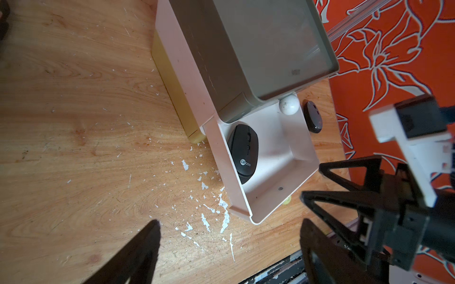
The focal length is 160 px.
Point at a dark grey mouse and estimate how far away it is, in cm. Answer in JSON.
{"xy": [242, 142], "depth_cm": 27.1}
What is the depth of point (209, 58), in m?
0.175
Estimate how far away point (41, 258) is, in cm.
20.4
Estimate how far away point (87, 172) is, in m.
0.242
